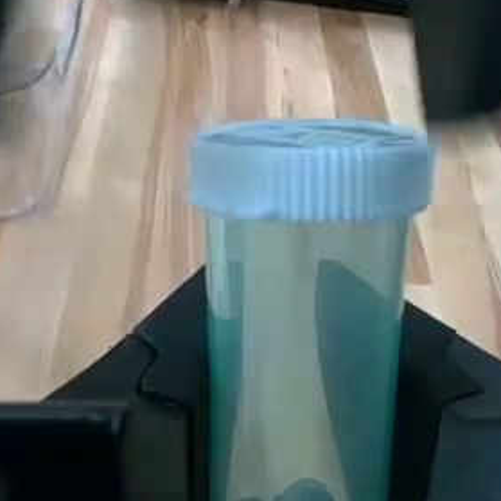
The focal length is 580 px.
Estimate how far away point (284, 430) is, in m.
0.069
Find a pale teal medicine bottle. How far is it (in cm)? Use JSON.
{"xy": [307, 185], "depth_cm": 6.5}
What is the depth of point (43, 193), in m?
0.364
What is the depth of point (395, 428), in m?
0.069
